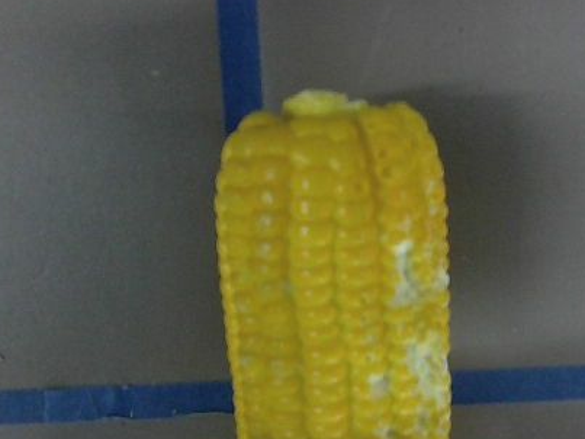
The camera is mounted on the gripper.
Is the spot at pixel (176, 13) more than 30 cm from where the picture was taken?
nope
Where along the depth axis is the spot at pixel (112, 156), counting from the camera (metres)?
0.178 m or so.
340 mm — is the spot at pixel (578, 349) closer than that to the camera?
yep
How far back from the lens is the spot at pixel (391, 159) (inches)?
Estimated at 5.2 in.
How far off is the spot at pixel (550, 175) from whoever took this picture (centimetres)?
It's roughly 17.3 cm from the lens.
